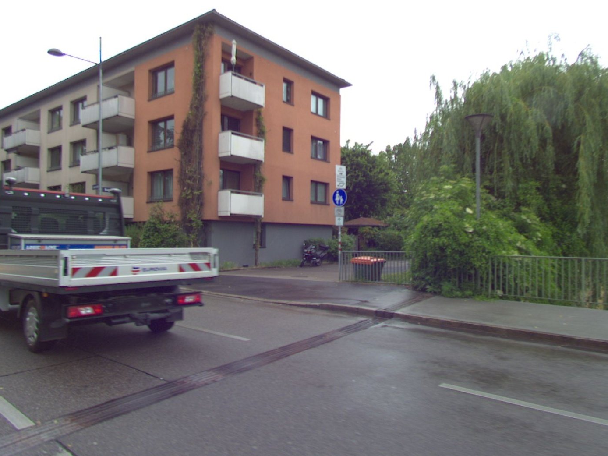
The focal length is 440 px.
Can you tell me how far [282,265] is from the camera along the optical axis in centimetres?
2362

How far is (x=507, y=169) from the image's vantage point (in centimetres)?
1276

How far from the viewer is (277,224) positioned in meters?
24.4

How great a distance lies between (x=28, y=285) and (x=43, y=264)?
0.54 meters

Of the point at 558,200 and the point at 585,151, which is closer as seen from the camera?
the point at 585,151

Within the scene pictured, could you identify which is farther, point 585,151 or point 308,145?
point 308,145

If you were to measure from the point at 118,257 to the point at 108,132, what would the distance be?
23755 mm

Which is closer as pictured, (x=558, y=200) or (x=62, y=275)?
(x=62, y=275)

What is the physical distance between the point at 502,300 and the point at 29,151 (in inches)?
1420

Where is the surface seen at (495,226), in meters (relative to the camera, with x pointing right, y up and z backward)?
(4.61, 0.05, -10.60)

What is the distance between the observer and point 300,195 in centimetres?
2608

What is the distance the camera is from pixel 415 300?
37.5 feet

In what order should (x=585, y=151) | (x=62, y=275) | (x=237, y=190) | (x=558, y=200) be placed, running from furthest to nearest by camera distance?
(x=237, y=190) → (x=558, y=200) → (x=585, y=151) → (x=62, y=275)

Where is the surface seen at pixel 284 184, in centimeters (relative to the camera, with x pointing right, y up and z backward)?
(-118, 250, -2572)

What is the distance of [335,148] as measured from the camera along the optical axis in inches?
1150

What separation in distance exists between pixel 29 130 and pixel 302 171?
23.2 metres

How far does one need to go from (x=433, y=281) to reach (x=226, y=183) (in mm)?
14339

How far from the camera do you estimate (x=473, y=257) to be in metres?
10.3

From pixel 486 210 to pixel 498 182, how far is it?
247 cm

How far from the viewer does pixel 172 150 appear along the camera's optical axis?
887 inches

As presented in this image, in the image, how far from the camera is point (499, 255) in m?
10.1

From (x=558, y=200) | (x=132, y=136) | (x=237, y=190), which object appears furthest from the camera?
(x=132, y=136)

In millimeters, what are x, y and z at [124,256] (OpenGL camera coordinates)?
(-2798, -432, -6781)
